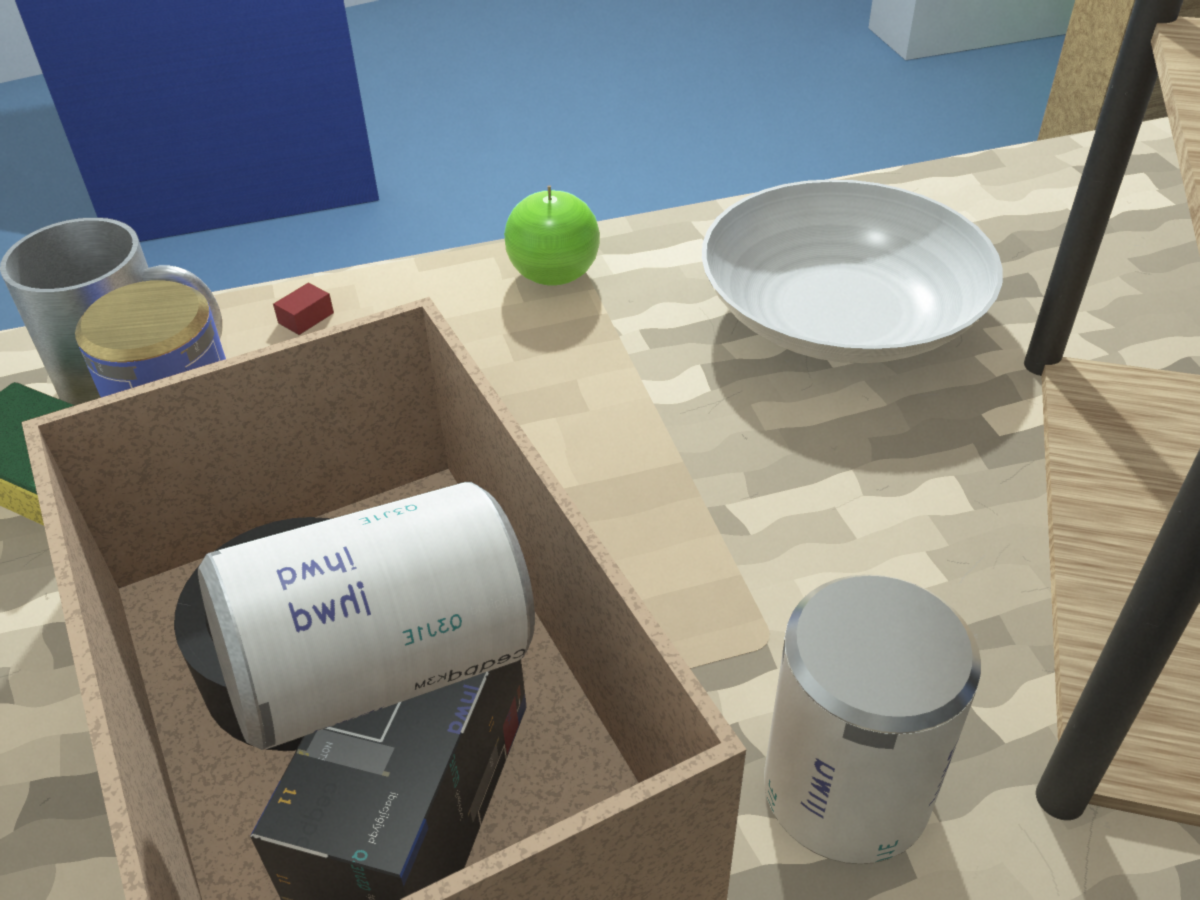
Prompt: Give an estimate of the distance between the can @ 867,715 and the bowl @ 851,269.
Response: 44.9 cm.

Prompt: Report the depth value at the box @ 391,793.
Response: 42.2 cm.

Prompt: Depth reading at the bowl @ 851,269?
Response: 79.0 cm.

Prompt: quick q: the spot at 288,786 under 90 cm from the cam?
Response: Yes.

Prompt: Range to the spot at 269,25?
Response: 200.1 cm.

